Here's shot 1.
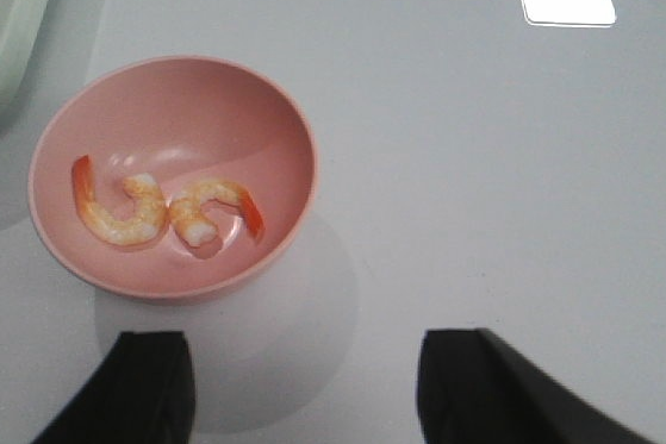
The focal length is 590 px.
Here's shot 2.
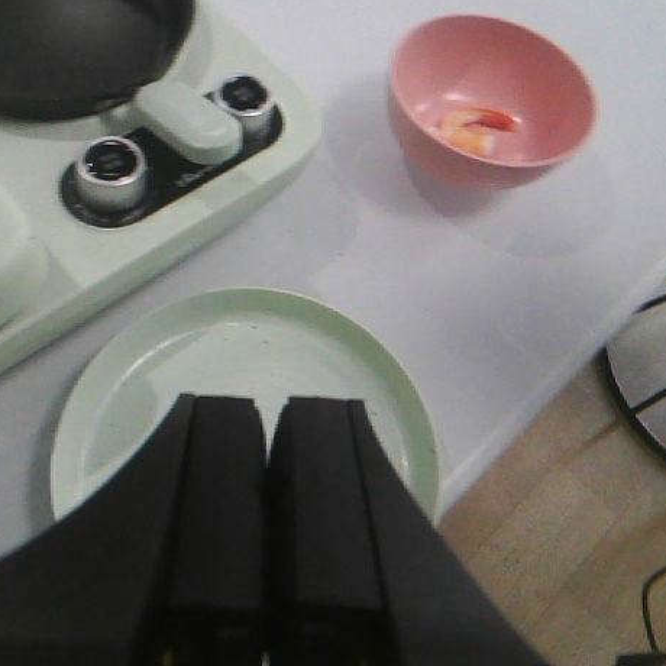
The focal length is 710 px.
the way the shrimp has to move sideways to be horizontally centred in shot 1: right.
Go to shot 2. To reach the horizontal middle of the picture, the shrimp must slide left.
